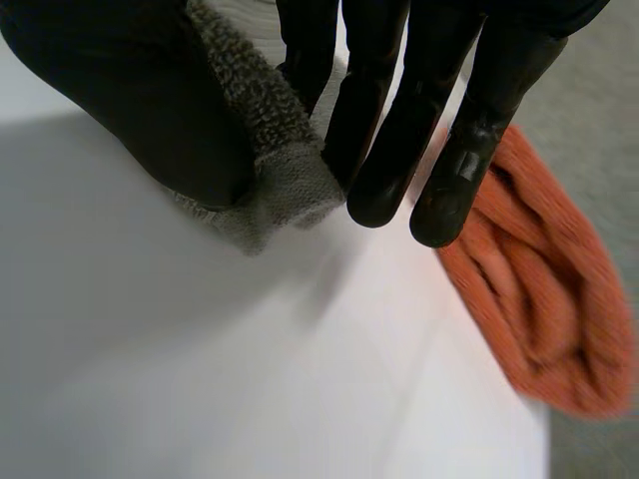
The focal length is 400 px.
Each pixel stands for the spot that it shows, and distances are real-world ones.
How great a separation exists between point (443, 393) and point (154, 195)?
17.1cm

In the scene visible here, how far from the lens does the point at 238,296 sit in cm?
14.0

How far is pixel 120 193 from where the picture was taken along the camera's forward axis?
123mm

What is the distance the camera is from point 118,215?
0.119 meters

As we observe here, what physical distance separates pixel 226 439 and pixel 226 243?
64mm

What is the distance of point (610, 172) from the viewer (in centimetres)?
56.2

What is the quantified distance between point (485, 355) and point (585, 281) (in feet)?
0.243

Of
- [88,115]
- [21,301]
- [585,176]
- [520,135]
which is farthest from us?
[585,176]

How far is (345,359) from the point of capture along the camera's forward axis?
0.540 ft

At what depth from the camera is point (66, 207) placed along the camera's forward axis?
0.110 m

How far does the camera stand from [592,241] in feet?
0.711

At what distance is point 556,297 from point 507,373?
62mm

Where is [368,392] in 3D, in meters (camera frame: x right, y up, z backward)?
(0.022, -0.067, -0.167)

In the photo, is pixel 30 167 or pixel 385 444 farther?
pixel 385 444

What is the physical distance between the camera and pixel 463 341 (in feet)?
0.784

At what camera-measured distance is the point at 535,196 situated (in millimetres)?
218

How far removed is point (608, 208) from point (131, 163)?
0.673m

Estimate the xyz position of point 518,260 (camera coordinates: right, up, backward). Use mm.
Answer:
(124, -15, -240)

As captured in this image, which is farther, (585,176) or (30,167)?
(585,176)

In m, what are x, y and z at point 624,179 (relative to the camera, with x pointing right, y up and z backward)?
(0.442, 0.082, -0.557)

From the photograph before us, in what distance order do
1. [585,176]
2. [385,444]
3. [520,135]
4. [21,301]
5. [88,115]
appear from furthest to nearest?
1. [585,176]
2. [520,135]
3. [385,444]
4. [88,115]
5. [21,301]

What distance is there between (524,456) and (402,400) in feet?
0.407

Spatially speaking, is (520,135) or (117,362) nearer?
(117,362)
